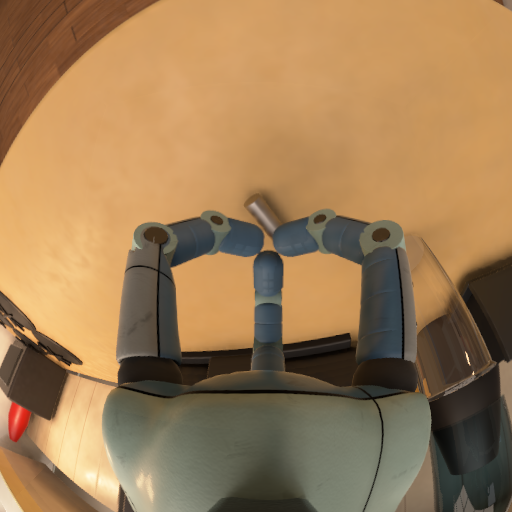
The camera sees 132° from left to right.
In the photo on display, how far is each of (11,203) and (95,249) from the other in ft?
0.58

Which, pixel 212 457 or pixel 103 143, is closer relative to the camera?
pixel 212 457

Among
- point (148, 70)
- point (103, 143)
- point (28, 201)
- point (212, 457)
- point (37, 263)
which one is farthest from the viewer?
point (37, 263)

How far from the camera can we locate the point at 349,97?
0.394ft

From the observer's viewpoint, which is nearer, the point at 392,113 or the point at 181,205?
the point at 392,113

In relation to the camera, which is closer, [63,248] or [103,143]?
[103,143]

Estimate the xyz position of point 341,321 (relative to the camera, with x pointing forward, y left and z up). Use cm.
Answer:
(30.1, -12.6, -9.7)

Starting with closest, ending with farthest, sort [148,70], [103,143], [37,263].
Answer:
[148,70] → [103,143] → [37,263]

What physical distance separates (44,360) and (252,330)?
132.5cm

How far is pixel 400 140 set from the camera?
0.14 metres

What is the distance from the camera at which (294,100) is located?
12.6 cm

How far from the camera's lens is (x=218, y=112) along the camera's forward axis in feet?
0.44

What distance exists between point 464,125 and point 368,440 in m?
0.24

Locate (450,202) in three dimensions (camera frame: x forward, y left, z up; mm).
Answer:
(164, -204, 56)

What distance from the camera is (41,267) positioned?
0.26 m

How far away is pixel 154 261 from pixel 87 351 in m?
0.72

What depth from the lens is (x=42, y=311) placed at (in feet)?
1.23

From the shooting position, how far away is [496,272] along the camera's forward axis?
195 mm

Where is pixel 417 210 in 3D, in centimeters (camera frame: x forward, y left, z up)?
(17.6, -16.0, 4.5)

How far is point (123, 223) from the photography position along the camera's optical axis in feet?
0.65

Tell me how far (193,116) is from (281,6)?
0.11m

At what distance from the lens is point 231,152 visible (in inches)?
6.08

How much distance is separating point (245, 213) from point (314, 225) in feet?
0.33
